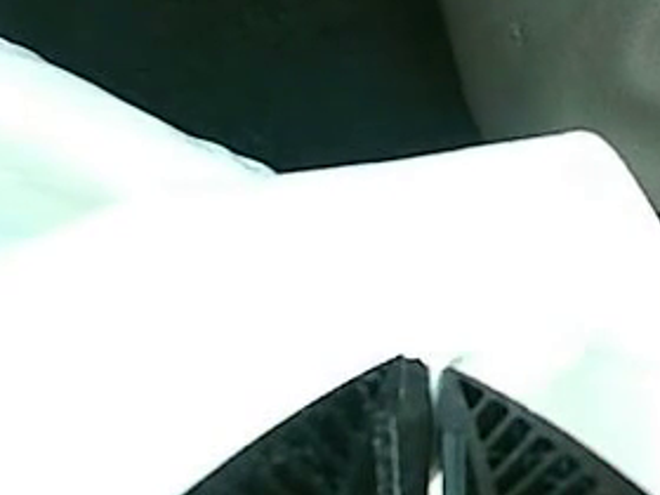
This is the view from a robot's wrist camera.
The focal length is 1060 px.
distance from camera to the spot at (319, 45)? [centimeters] 18.8 cm
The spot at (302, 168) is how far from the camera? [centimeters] 19.4 cm
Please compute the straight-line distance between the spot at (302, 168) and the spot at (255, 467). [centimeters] 8.9 cm
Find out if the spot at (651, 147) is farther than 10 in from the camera No
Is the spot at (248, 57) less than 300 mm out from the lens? Yes
